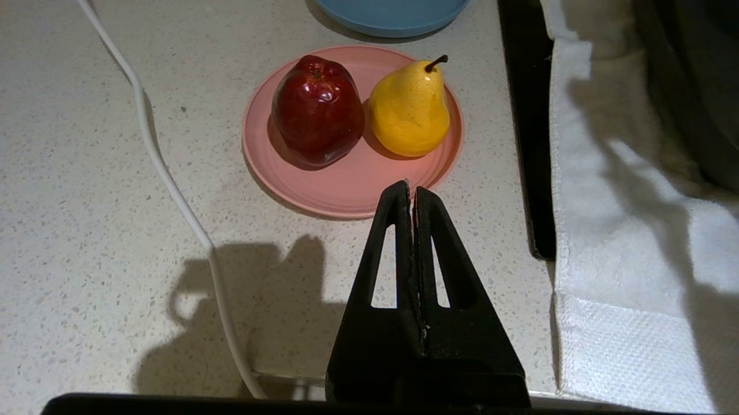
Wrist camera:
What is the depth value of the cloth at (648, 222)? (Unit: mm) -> 315 millimeters
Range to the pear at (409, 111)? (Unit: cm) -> 29.3 centimeters
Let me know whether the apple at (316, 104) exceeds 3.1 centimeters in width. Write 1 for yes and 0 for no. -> 1
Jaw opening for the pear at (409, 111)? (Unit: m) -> 0.064 meters
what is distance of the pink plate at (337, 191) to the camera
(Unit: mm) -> 324 millimeters
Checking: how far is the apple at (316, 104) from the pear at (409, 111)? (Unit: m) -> 0.072 meters
